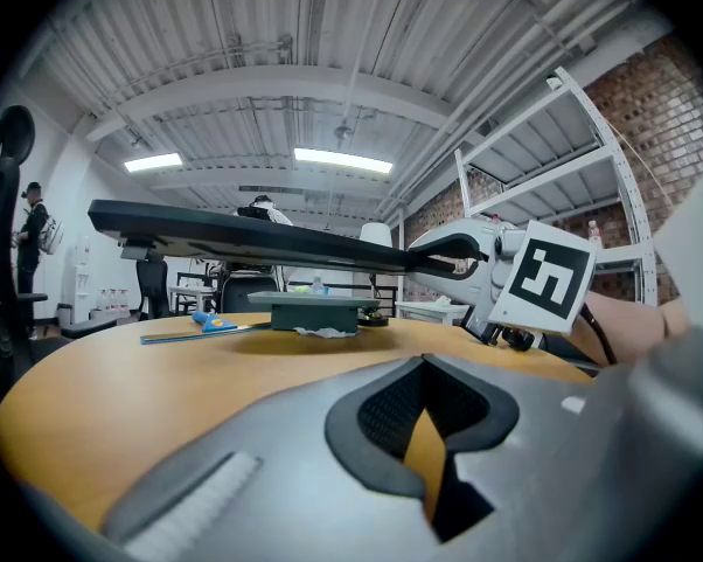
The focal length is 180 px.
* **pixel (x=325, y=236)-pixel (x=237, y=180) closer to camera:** pixel (x=325, y=236)
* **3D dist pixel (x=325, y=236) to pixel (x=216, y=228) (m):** 0.101
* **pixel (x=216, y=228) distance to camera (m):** 0.130
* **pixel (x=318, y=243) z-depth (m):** 0.171
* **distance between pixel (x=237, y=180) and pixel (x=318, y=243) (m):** 3.590
